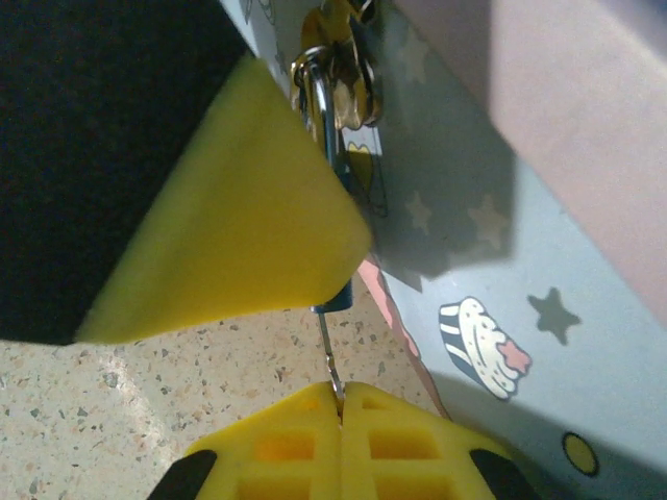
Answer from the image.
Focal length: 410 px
(1) Of the two, the spot at pixel 265,400 and the spot at pixel 380,454, which is closest to the camera?
Solution: The spot at pixel 380,454
(2) How far apart are the spot at pixel 380,454 and the spot at pixel 120,378 in real space, point to point, in inches?
Solution: Around 4.2 in
(3) Say the depth of the spot at pixel 393,365. Measure in inches.
Solution: Around 5.1 in
(4) 2.4 in — is the spot at pixel 398,373 closer than that to the camera?
Solution: No
(5) Say whether the spot at pixel 55,286 is located less than 2 in from the camera that shot this.
Solution: Yes
(6) Checking: how far is the spot at pixel 359,314 from my camera right now, in inches?
Solution: Around 5.3 in
(7) Range to the spot at pixel 120,378, in inches?
Solution: Around 5.5 in
